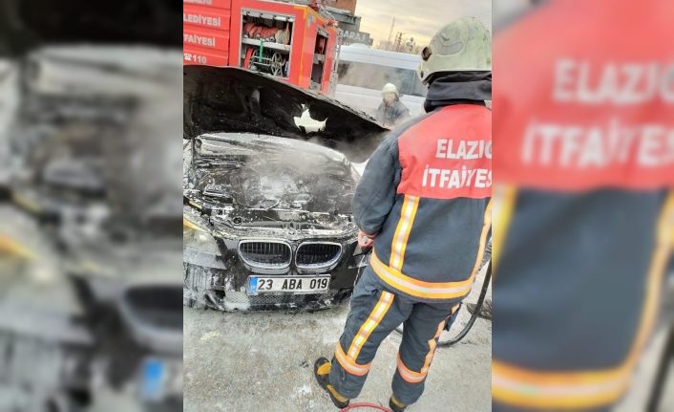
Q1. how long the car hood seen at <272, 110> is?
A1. approximately 1.59m

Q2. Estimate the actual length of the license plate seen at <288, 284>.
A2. approximately 0.46m

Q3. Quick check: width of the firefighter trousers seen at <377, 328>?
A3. approximately 0.52m

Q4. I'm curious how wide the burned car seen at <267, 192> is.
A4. approximately 1.57m

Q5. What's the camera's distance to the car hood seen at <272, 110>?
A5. approximately 3.65m

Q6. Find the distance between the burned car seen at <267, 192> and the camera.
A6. approximately 3.12m

